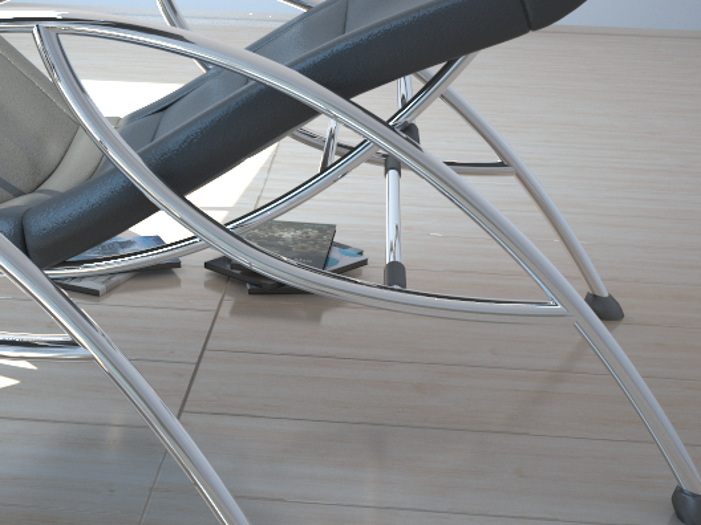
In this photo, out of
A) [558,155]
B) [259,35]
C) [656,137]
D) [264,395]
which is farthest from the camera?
[259,35]

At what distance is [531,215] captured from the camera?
3039 millimetres

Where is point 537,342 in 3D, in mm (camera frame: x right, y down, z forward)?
(350, 150, 2251)

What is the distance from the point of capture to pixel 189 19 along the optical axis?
6.20 m

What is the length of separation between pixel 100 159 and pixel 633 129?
2456 mm

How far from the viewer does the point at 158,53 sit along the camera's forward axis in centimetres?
513

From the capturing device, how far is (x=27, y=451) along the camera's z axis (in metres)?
1.75

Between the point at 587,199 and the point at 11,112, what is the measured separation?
1695 mm

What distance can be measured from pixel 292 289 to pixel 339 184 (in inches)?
33.6

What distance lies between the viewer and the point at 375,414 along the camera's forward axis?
6.34ft

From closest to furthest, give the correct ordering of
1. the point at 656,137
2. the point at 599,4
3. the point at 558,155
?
the point at 558,155 → the point at 656,137 → the point at 599,4

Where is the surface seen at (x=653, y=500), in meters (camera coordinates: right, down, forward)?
(0.43, 0.34, 1.73)

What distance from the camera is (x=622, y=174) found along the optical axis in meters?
3.48

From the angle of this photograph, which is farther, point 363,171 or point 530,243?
point 363,171

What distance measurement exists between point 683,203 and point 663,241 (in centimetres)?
38

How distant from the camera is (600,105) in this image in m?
4.43

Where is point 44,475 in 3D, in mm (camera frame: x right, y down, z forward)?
(-441, 307, 1691)

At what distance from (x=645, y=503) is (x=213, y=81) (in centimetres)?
101

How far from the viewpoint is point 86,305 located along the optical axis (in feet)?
7.58

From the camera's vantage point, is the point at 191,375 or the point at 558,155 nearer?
the point at 191,375

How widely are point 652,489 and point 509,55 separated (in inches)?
156

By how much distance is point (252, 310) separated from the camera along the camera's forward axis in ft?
7.64

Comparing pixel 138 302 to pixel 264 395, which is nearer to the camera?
pixel 264 395
